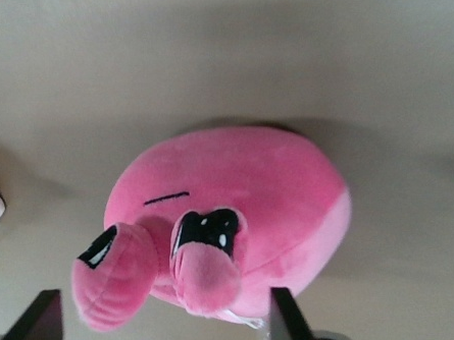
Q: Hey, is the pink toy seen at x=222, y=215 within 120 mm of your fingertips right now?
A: Yes.
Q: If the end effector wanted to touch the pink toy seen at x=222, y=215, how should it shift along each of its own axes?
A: 28 mm to the right, 21 mm up, 53 mm forward.
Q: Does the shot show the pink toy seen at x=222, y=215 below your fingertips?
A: No.
